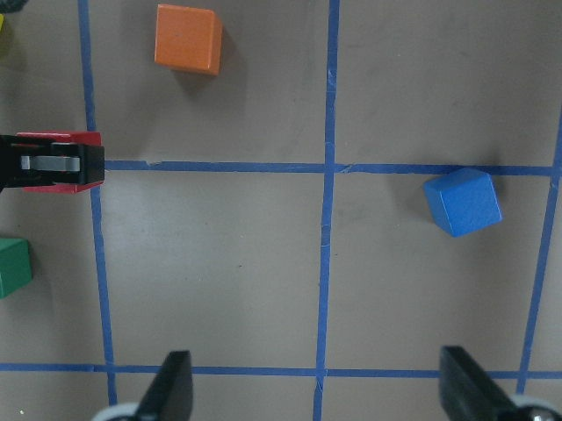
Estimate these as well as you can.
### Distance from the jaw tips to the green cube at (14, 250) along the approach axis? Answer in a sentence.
It's 26.2 cm.

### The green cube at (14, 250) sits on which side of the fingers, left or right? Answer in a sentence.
That's left.

